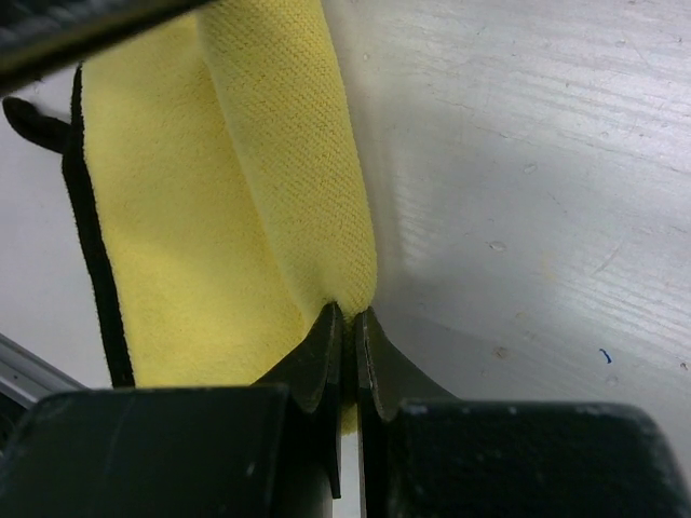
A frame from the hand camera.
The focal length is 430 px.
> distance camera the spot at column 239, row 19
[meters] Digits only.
0.118
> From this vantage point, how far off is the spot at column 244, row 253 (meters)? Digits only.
0.160
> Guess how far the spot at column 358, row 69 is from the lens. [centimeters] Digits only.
13.7
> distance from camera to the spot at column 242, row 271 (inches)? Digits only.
6.4
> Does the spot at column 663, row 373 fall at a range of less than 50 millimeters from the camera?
Nope.
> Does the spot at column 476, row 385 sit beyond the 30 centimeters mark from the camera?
Nope.
